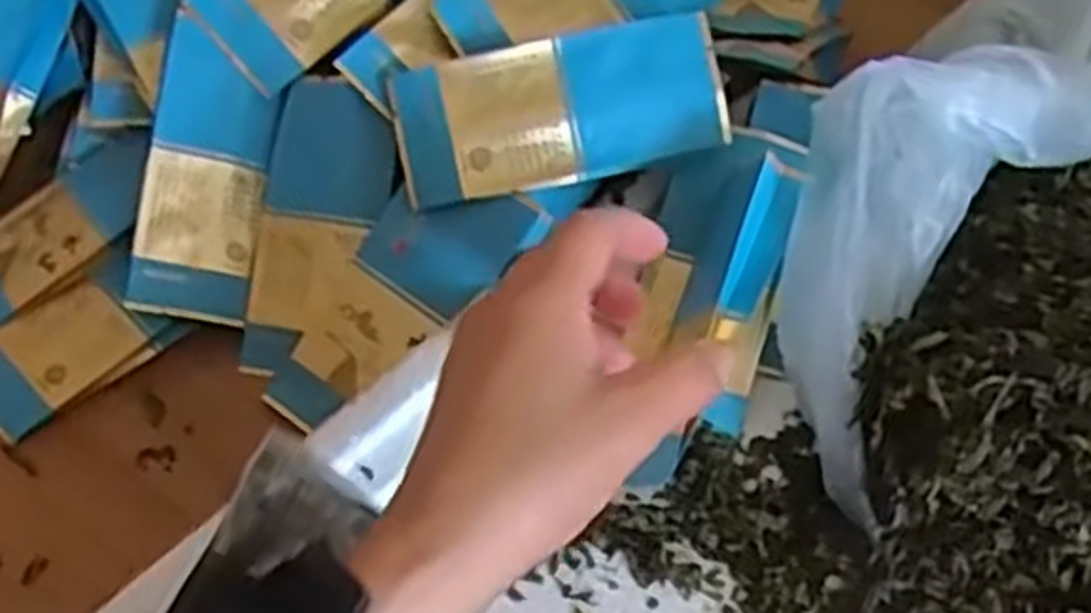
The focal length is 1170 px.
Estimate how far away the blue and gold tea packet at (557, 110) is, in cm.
46.7
